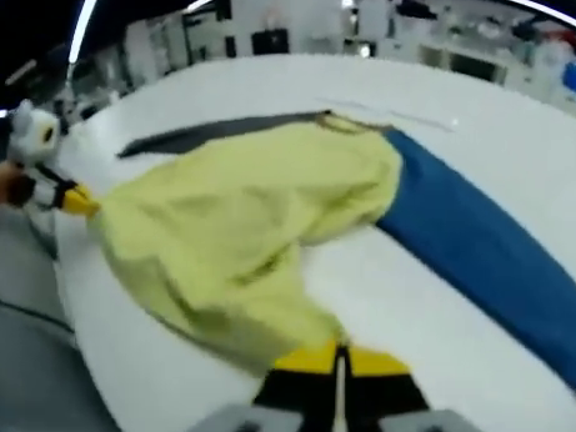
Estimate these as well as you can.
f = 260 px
whats closer to the camera pixel (395, 200) or pixel (322, 61)
[1] pixel (322, 61)
[2] pixel (395, 200)
2
Estimate how far from the lens pixel (529, 312) is.
[1] 5 inches
[2] 3 inches
1
I'd like the distance from the camera to pixel (205, 350).
[1] 3 inches
[2] 7 inches
2
Please tell me the depth of pixel (125, 149) as seen from the camera.
[1] 12 inches
[2] 21 inches
2
Camera distance of pixel (235, 281)?
[1] 4 inches
[2] 7 inches
[3] 14 inches
2
What is the distance between the camera and pixel (312, 353)?
[1] 16 inches
[2] 8 inches
[3] 34 inches
[4] 4 inches
4
